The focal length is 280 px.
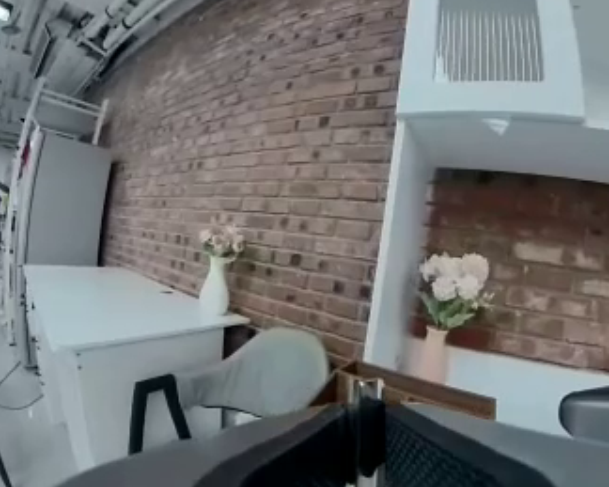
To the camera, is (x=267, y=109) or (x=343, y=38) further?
(x=267, y=109)

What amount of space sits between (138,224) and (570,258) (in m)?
1.986

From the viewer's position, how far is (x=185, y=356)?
799 mm

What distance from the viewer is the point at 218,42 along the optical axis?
1394mm

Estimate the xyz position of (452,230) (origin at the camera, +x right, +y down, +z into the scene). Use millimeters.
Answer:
(374, -39, 662)

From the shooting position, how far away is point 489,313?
586 mm

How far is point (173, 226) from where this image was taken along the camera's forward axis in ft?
4.544

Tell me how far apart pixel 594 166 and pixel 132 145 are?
91.92 inches

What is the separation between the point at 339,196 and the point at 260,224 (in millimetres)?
327

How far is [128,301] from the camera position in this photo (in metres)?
0.981

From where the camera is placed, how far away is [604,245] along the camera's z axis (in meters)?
0.440

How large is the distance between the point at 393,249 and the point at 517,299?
0.383 metres

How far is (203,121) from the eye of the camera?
1339mm

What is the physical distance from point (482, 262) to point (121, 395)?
2.983 ft

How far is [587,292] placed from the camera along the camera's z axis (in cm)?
45.4

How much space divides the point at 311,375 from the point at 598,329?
0.745m

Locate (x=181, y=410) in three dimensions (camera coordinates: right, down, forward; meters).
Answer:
(-0.370, 0.469, 0.727)

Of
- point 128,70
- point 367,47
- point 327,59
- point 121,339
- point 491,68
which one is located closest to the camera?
point 491,68

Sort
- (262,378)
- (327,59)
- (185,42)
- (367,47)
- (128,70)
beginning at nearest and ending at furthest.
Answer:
1. (262,378)
2. (367,47)
3. (327,59)
4. (185,42)
5. (128,70)

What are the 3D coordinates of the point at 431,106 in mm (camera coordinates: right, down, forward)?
(197, -228, 409)

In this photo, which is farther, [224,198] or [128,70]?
[128,70]

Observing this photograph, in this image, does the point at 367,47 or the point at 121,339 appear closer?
the point at 121,339

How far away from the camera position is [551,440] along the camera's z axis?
4.6 cm
